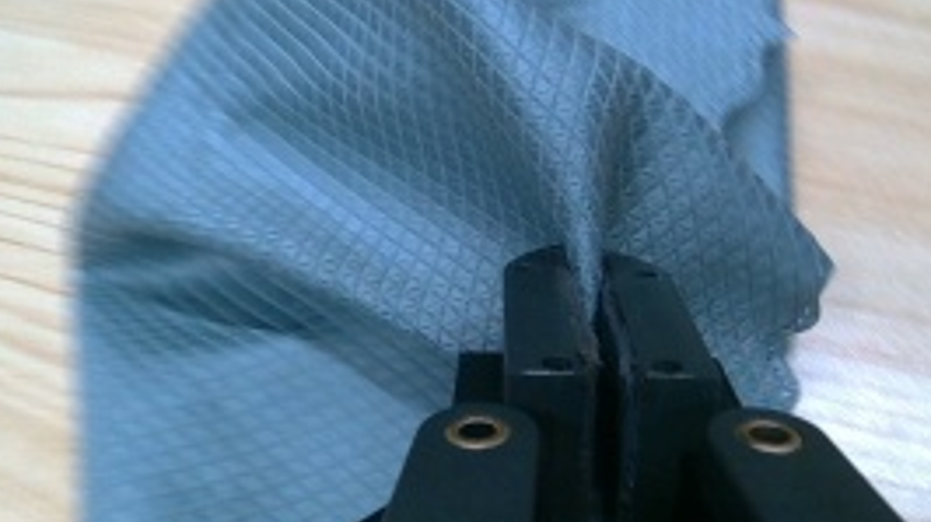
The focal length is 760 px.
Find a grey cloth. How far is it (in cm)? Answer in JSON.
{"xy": [267, 306], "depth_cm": 11.5}
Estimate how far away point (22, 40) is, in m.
0.162
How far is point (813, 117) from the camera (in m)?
0.143
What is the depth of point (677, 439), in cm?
7.7
